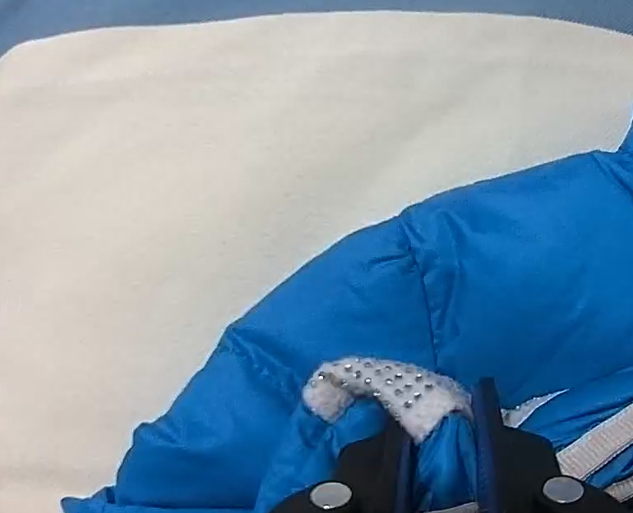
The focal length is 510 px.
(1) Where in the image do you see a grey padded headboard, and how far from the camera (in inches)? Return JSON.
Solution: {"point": null, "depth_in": null}
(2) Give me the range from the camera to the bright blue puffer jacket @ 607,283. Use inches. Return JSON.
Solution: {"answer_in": 4.4}
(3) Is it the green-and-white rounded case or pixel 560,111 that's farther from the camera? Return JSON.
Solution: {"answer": null}
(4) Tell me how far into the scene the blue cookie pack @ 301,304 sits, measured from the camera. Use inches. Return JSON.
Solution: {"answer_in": null}
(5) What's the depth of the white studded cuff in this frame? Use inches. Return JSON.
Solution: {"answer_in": 4.2}
